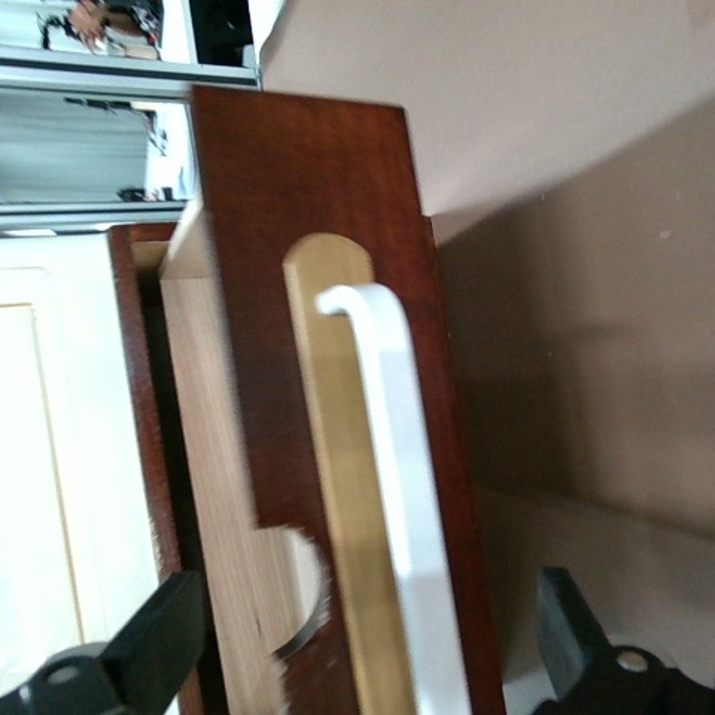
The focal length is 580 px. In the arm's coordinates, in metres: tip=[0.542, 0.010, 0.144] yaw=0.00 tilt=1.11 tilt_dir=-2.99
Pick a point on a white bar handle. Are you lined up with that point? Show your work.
White bar handle: at (391, 419)
Going straight down, the gripper lands at: (382, 545)
Gap right in the picture: about -0.001 m
Gap up in the picture: about 0.038 m
Picture right, in the arm's axes = (cos(yaw), sin(yaw)) = (cos(0.00), sin(0.00)) = (1.000, 0.000)
Picture up, in the arm's axes = (-sin(yaw), cos(yaw)) = (0.000, 1.000)
Move = gap right * picture right + gap up * picture up = -0.001 * (1.000, 0.000) + 0.038 * (0.000, 1.000) = (-0.001, 0.038) m
Goal = tip + move = (0.542, 0.010) + (-0.001, 0.038) = (0.541, 0.048) m
Distance to move = sqrt((-0.001)^2 + 0.038^2) = 0.038 m
Lined up (within 0.02 m)? 0.038 >= 0.02, so no
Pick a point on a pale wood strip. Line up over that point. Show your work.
Pale wood strip: at (331, 449)
Going straight down, the gripper lands at: (382, 545)
Gap right in the picture: about -0.015 m
Gap up in the picture: about 0.026 m
Picture right, in the arm's axes = (cos(yaw), sin(yaw)) = (cos(0.00), sin(0.00)) = (1.000, 0.000)
Picture up, in the arm's axes = (-sin(yaw), cos(yaw)) = (0.000, 1.000)
Move = gap right * picture right + gap up * picture up = -0.015 * (1.000, 0.000) + 0.026 * (0.000, 1.000) = (-0.015, 0.026) m
Goal = tip + move = (0.542, 0.010) + (-0.015, 0.026) = (0.527, 0.036) m
Distance to move = sqrt((-0.015)^2 + 0.026^2) = 0.030 m
Lined up to begin with (within 0.02 m)? 0.030 >= 0.02, so no
